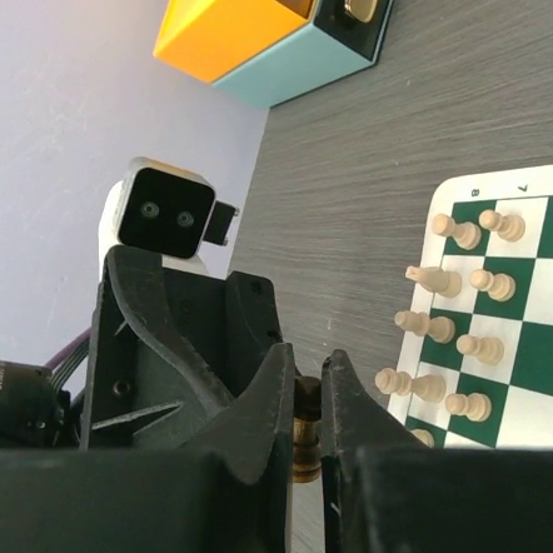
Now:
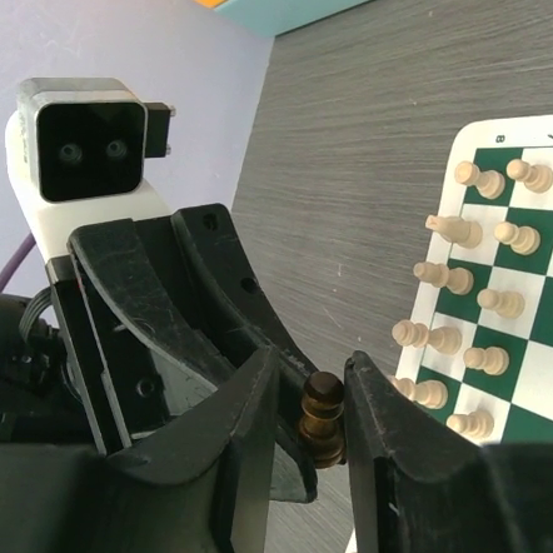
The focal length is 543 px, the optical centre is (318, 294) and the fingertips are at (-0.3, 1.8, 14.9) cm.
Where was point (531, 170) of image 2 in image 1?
[502, 220]
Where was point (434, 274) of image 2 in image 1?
[415, 322]
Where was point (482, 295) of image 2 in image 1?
[461, 341]
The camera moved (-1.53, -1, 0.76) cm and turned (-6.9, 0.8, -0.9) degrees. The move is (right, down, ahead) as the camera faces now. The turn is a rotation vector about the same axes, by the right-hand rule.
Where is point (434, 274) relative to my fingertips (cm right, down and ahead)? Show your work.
In image 1: (415, 322)
Lens distortion: small
With the camera's turn undone = (415, 322) rotated by (6.9, -0.8, 0.9) degrees = (407, 258)
Disparity in x = 407 - 434 = -27 px
Pixels from centre = 407 - 318 = 89 px
Depth = (focal length · move right - pixels from centre · move ahead) / disparity = (543 · (-1.53) - 89 · 0.76) / (-27) = (-830.79 - 67.64) / (-27) = -898.43 / (-27) = 33.3 cm
Right of the camera = (x - centre x) · depth / focal length = (434 - 318) · 33.3 / 543 = 7.1 cm
Down from the camera = (y - centre y) · depth / focal length = (274 - 294) · 33.3 / 543 = -1.2 cm
From the fingertips = (right, down, depth) - fingertips = (7.1, -1.2, 33.3) - (-0.3, 1.8, 14.9) = (7.4, -3.0, 18.4) cm
Is that point where the fingertips would close? no
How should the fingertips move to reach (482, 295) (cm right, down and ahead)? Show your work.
In image 1: (461, 341)
Lens distortion: small
With the camera's turn undone = (461, 341) rotated by (6.9, -0.8, 0.9) degrees = (452, 278)
Disparity in x = 452 - 482 = -30 px
Pixels from centre = 452 - 318 = 134 px
Depth = (focal length · move right - pixels from centre · move ahead) / disparity = (543 · (-1.53) - 134 · 0.76) / (-30) = (-830.79 - 101.84) / (-30) = -932.63 / (-30) = 31.1 cm
Right of the camera = (x - centre x) · depth / focal length = (482 - 318) · 31.1 / 543 = 9.4 cm
Down from the camera = (y - centre y) · depth / focal length = (295 - 294) · 31.1 / 543 = 0.1 cm
From the fingertips = (right, down, depth) - fingertips = (9.4, 0.1, 31.1) - (-0.3, 1.8, 14.9) = (9.7, -1.7, 16.2) cm
Is that point where the fingertips would close? no
